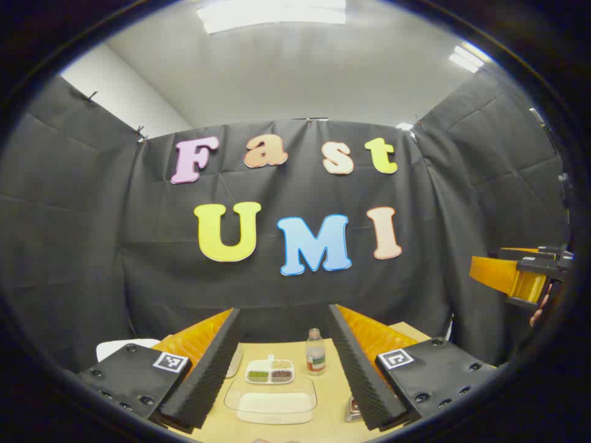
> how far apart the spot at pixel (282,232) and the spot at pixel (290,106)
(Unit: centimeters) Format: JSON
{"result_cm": 226.1}
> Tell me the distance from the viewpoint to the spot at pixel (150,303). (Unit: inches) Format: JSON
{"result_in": 33.0}
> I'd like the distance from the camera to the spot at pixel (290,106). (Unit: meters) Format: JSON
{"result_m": 2.265}
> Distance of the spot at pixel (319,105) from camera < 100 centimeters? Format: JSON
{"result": false}
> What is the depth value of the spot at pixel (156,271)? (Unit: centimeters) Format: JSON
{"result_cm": 87.5}
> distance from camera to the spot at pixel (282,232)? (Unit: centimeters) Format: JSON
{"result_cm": 98.2}
